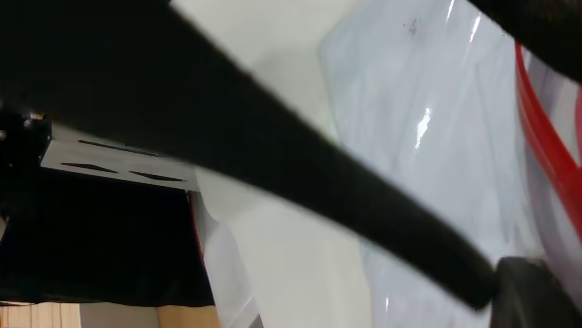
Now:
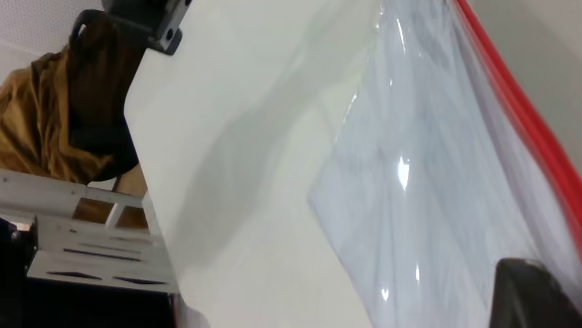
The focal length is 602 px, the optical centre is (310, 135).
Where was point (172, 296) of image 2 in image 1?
[189, 193]
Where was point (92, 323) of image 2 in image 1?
[109, 216]
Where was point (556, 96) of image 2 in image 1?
out of view
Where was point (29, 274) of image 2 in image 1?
[42, 164]
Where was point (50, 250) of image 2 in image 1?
[64, 142]
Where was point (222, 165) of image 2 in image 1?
[253, 64]
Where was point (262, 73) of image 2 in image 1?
out of view
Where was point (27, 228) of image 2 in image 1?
[39, 116]
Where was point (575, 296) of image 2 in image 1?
on the gripper
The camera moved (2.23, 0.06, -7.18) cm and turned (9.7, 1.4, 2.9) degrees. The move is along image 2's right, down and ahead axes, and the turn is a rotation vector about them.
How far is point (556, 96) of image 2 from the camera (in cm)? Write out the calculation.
Match in image 1: out of view, so can't triangulate
Depth by eye ~ 28.9 cm
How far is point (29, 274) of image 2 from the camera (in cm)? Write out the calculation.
Match in image 1: (42, 164)
Lens distortion: small
With the camera's turn undone = (42, 164) rotated by (-9.7, -1.4, -2.9) degrees = (22, 283)
Shift in y = 283 - 274 = 9 px, too small to triangulate
Depth by eye ~ 99.6 cm
